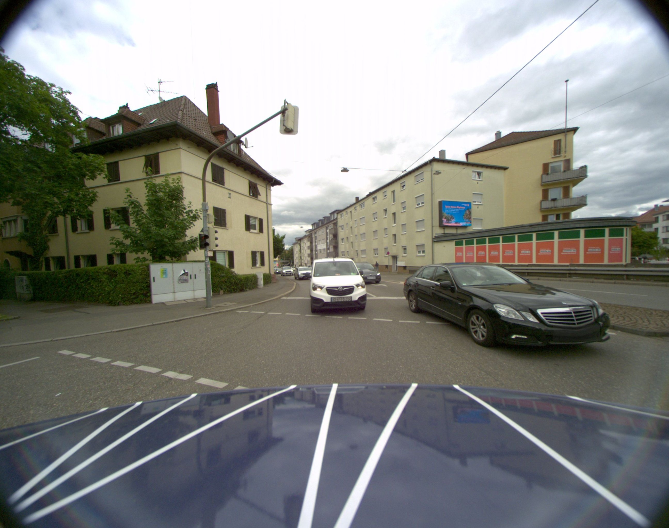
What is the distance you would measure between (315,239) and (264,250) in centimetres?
5650

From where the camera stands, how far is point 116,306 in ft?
31.4

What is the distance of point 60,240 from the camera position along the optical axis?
666 inches

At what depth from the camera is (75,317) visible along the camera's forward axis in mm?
8257

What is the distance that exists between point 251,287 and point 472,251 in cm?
1904

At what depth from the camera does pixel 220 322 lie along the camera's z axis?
7.37 m

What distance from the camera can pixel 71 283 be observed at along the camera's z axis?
36.7 ft

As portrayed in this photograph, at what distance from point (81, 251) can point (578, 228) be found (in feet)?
108

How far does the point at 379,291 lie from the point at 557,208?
2724cm

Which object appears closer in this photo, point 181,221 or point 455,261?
point 181,221

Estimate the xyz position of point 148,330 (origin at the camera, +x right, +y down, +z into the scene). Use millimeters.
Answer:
(-5375, 1815, 6725)

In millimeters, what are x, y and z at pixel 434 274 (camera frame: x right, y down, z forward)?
(2484, 187, 5901)

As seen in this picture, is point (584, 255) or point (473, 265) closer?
point (584, 255)

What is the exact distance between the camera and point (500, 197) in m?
28.4

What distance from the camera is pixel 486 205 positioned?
2766 centimetres

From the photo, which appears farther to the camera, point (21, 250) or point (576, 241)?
point (21, 250)

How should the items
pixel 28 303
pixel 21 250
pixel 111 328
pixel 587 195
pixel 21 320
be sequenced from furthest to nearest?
pixel 587 195 → pixel 21 250 → pixel 28 303 → pixel 21 320 → pixel 111 328

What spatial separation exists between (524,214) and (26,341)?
125ft

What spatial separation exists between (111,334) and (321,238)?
211 feet

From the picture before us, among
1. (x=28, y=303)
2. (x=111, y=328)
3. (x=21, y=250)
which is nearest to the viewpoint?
(x=111, y=328)

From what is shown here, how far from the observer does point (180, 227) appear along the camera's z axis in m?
10.7

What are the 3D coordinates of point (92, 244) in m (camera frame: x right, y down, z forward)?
(-16.42, -1.53, 15.87)

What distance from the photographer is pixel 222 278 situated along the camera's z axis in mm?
12007
